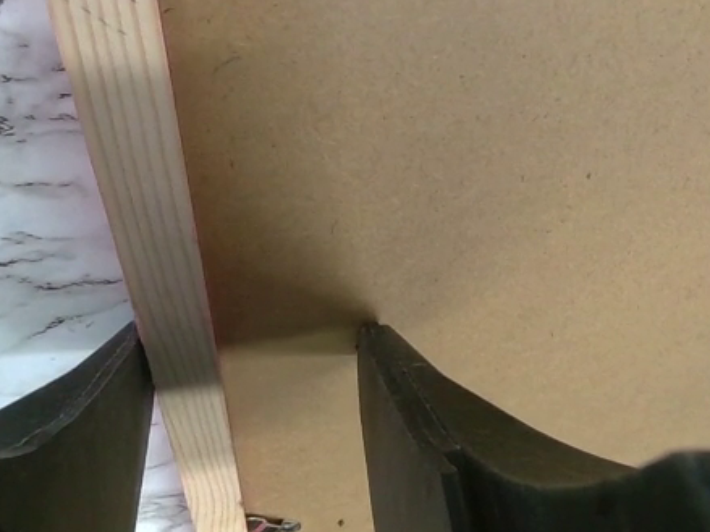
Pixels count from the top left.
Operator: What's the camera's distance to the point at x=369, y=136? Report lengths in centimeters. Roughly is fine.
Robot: about 12 cm
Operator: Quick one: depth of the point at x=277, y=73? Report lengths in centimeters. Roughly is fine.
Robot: about 11 cm
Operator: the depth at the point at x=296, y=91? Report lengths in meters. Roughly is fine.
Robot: about 0.11 m
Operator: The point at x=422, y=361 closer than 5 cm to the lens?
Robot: no
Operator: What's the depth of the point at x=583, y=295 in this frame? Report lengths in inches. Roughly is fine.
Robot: about 7 in
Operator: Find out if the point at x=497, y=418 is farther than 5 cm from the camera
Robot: yes
